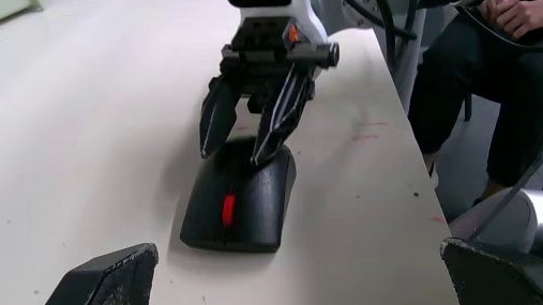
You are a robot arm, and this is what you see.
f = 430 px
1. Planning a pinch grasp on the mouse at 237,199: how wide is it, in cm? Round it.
6cm
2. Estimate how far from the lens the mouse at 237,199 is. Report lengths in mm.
243mm
